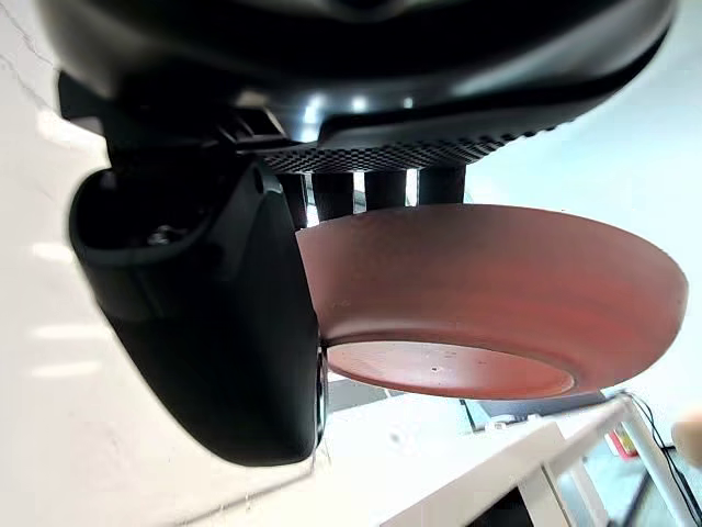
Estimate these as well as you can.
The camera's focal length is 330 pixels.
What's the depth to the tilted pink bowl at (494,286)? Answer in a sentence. It's 8.6 centimetres away.
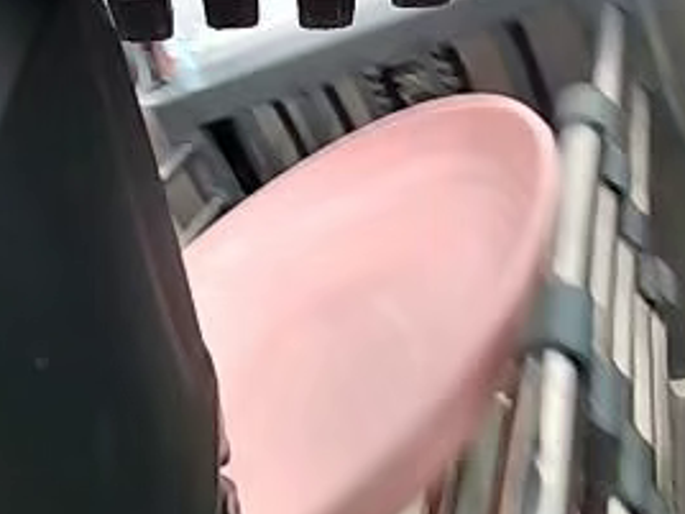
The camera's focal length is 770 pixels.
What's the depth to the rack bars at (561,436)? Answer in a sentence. It's 13.3 centimetres away.
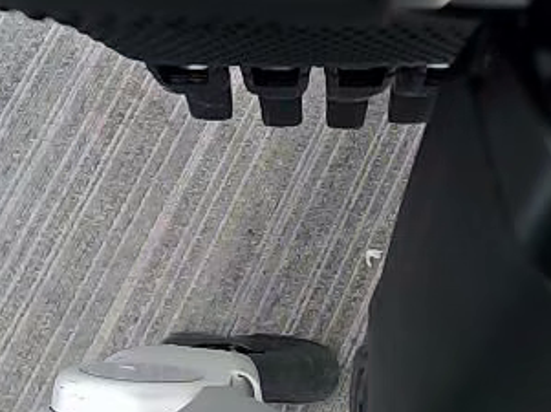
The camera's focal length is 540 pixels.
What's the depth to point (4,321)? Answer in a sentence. It's 59.4 centimetres away.
